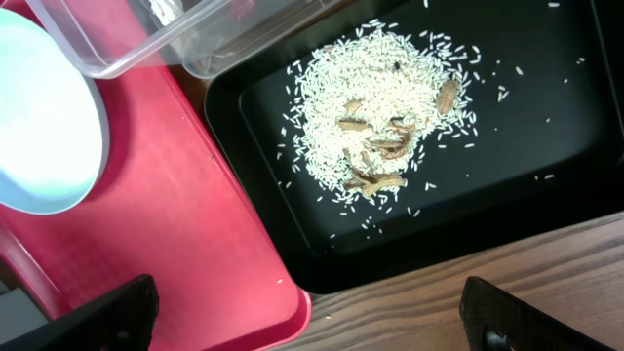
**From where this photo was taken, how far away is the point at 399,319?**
about 291 millimetres

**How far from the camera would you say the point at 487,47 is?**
about 214 millimetres

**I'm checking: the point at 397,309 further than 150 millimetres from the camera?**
yes

